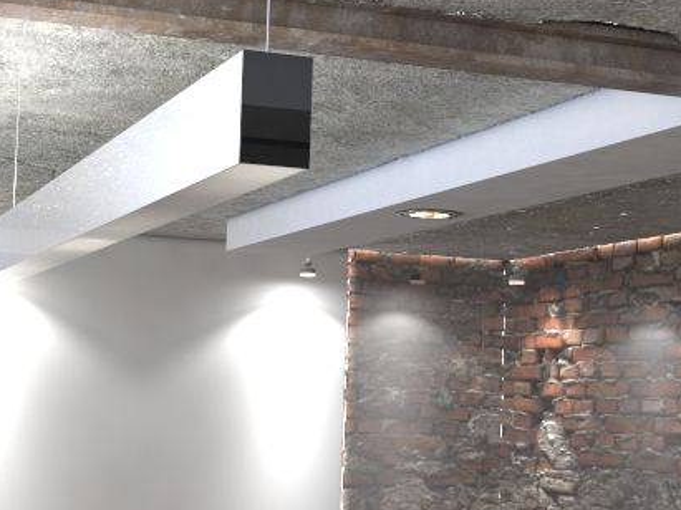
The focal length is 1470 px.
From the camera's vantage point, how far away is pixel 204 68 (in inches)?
133

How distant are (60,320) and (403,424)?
1.66 meters

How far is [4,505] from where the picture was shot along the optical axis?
21.7 feet

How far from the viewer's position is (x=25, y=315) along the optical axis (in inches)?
265

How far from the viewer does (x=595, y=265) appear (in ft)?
16.9

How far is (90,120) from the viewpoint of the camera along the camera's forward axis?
13.3 ft

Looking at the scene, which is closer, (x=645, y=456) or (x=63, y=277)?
(x=645, y=456)

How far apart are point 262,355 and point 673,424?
2.85 m

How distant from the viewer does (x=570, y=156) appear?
3613 millimetres

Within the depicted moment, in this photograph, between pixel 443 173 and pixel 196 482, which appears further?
pixel 196 482

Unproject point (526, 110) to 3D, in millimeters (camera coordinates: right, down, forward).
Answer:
(470, -367, 3760)

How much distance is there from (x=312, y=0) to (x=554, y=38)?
1.71 ft

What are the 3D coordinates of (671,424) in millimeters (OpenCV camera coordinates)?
(1047, 538, 4678)

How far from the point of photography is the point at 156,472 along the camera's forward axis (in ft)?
22.6

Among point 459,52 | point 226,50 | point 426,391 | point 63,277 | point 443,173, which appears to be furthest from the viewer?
point 63,277

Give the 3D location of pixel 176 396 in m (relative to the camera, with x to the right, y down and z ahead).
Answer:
(-0.78, 0.68, 6.96)

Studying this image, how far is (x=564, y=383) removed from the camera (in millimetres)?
5311

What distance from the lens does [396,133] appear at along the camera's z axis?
414cm

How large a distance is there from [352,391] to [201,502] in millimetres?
909

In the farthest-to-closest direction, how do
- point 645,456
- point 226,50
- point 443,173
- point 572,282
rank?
1. point 572,282
2. point 645,456
3. point 443,173
4. point 226,50

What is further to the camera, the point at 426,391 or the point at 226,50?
the point at 426,391

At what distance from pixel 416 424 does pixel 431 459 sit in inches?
8.6

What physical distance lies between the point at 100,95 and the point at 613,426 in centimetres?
222
